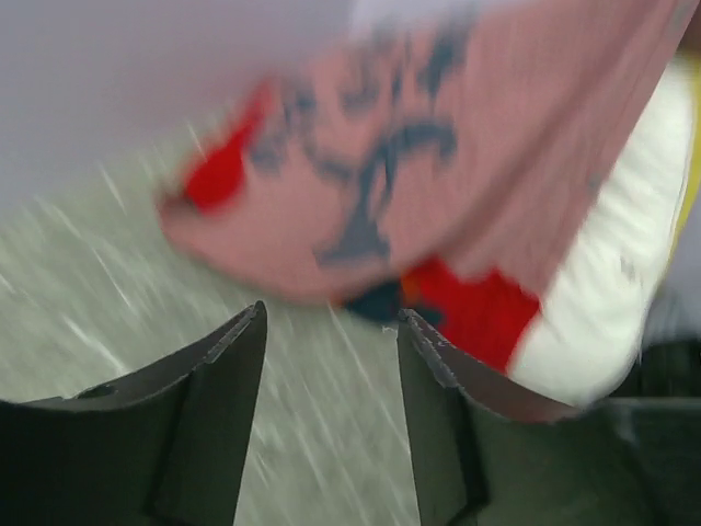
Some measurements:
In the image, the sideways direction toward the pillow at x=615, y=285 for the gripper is right.
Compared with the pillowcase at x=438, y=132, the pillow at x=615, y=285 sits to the right in the photo.
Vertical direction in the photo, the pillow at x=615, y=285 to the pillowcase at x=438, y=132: up.
